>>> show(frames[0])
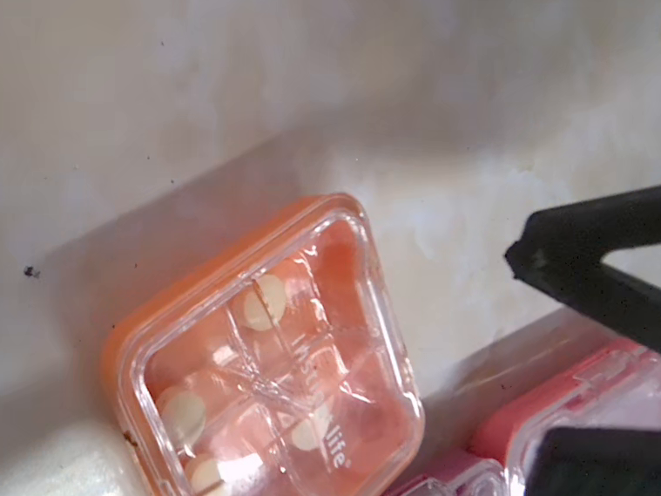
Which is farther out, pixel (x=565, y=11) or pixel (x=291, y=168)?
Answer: Pixel (x=565, y=11).
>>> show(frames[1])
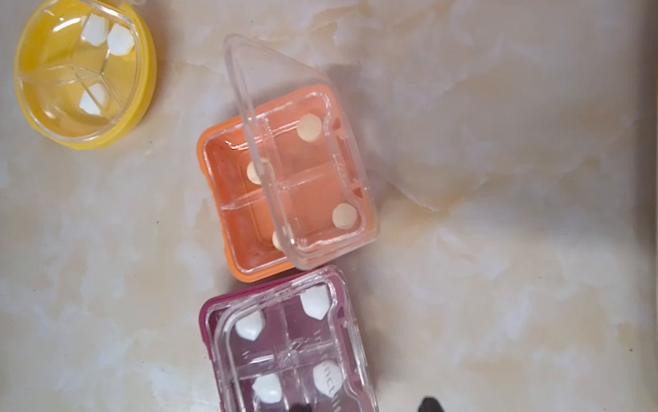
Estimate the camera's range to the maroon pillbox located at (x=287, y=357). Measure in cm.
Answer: 17.4 centimetres.
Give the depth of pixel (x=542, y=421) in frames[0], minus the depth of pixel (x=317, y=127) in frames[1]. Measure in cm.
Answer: 3.0 centimetres.
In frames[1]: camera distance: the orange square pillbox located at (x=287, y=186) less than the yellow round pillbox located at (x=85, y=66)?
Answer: Yes.
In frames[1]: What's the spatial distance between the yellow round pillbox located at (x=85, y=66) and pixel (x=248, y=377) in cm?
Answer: 16.8 centimetres.
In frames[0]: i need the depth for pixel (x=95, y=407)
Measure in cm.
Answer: 11.2 centimetres.
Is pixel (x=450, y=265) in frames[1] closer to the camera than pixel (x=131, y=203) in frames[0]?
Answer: No.
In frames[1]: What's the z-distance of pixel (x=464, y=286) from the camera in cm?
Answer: 16.9 centimetres.
